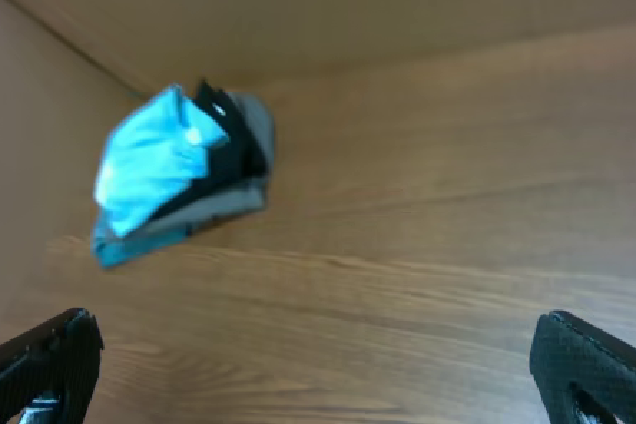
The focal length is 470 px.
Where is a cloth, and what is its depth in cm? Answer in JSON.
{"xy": [155, 153], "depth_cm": 76.3}
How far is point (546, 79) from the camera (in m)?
0.64
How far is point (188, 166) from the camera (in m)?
0.72
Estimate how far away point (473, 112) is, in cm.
66.5
